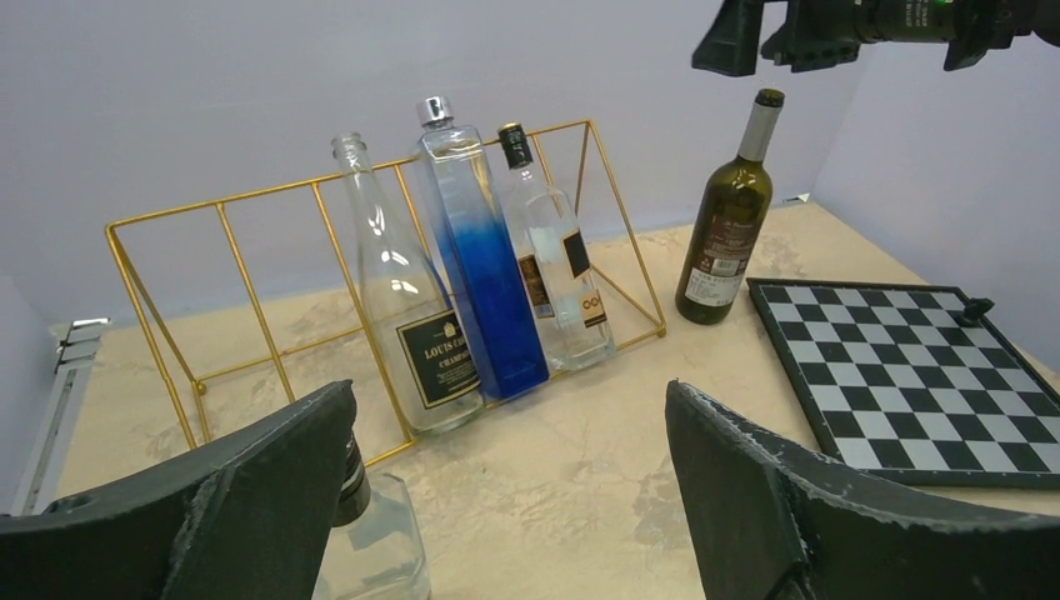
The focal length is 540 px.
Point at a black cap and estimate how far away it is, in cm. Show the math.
Pixel: (513, 136)
Endpoints: (508, 124), (522, 166)
Size in the image = sqrt((522 - 508)^2 + (166 - 124)^2) = 44 px
True size: about 4.9 cm
Distance = focal length * true size / size in the image = 540 * 4.9 / 44 = 60.1 cm
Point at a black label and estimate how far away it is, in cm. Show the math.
Pixel: (431, 336)
Endpoints: (425, 319), (454, 399)
Size in the image = sqrt((454 - 425)^2 + (399 - 319)^2) = 85 px
True size: about 7.9 cm
Distance = focal length * true size / size in the image = 540 * 7.9 / 85 = 50.2 cm
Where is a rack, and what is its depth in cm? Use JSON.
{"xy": [130, 274], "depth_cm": 47.2}
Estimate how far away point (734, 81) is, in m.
0.79
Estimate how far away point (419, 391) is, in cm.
49.1
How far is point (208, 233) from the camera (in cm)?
64.7
